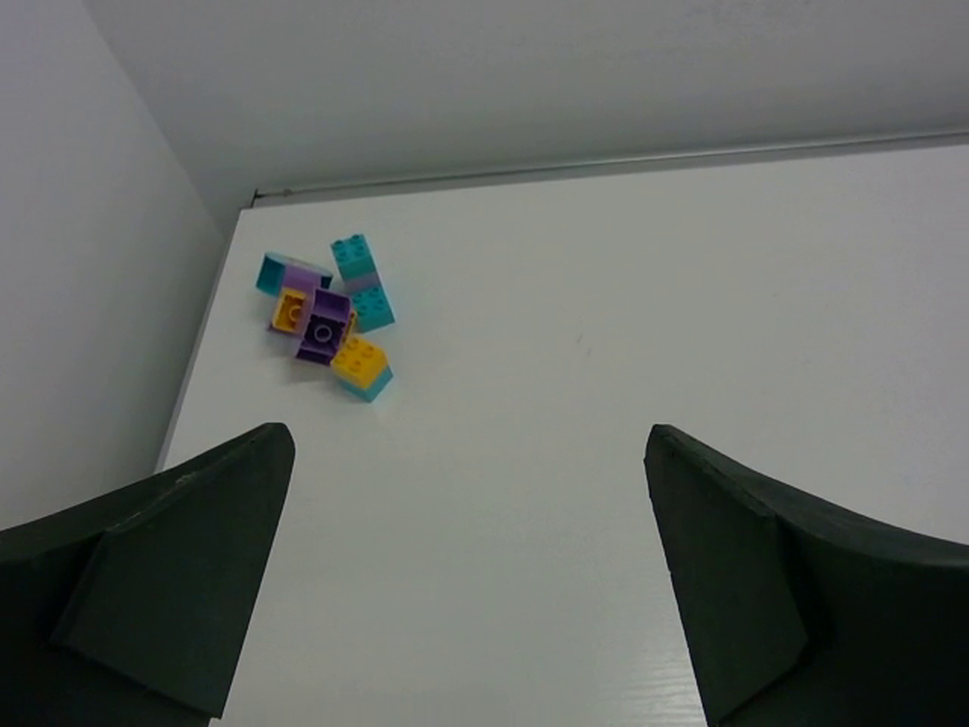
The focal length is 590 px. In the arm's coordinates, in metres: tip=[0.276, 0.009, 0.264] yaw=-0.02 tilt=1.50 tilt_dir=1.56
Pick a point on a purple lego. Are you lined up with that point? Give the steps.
Purple lego: at (324, 321)
Where the gripper would land if lowered straight down: (517, 648)
Offset right in the image ≈ -0.145 m
Offset up in the image ≈ 0.232 m
Image right, in the arm's axes = (cos(yaw), sin(yaw)) = (cos(-0.02), sin(-0.02)) = (1.000, -0.020)
Image up, in the arm's axes = (-sin(yaw), cos(yaw)) = (0.020, 1.000)
Move = offset right × image right + offset up × image up = -0.145 × (1.000, -0.020) + 0.232 × (0.020, 1.000) = (-0.140, 0.235) m
Goal = tip + move = (0.276, 0.009) + (-0.140, 0.235) = (0.136, 0.244) m
Distance to move = √((-0.140)² + 0.235²) = 0.274 m
Lined up (within 0.02 m)? 0.274 ≥ 0.02, so no
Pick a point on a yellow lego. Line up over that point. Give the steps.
Yellow lego: at (358, 364)
Where the gripper would land if lowered straight down: (517, 648)
Offset right in the image ≈ -0.119 m
Offset up in the image ≈ 0.203 m
Image right, in the arm's axes = (cos(yaw), sin(yaw)) = (cos(-0.02), sin(-0.02)) = (1.000, -0.020)
Image up, in the arm's axes = (-sin(yaw), cos(yaw)) = (0.020, 1.000)
Move = offset right × image right + offset up × image up = -0.119 × (1.000, -0.020) + 0.203 × (0.020, 1.000) = (-0.115, 0.205) m
Goal = tip + move = (0.276, 0.009) + (-0.115, 0.205) = (0.161, 0.214) m
Distance to move = √((-0.115)² + 0.205²) = 0.235 m
Lined up before the move (within 0.02 m)? 0.235 ≥ 0.02, so no
